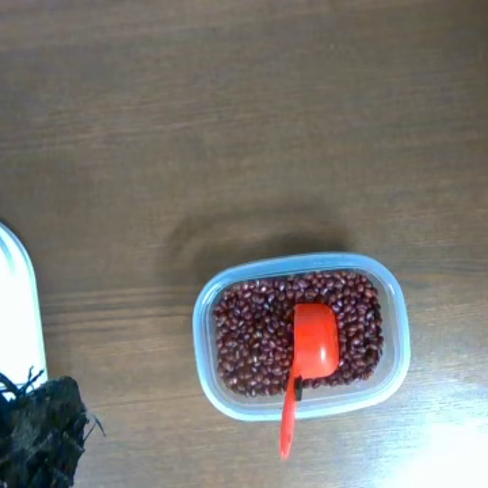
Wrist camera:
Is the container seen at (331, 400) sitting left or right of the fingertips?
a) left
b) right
b
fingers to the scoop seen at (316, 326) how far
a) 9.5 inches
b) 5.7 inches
a
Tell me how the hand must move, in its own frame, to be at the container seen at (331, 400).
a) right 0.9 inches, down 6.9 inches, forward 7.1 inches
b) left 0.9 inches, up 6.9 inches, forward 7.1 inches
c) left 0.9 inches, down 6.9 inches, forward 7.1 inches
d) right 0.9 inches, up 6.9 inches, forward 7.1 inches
a
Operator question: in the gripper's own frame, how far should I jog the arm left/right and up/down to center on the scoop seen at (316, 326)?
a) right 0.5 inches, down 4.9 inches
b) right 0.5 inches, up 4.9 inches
a
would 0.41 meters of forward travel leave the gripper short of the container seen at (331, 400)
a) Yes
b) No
b
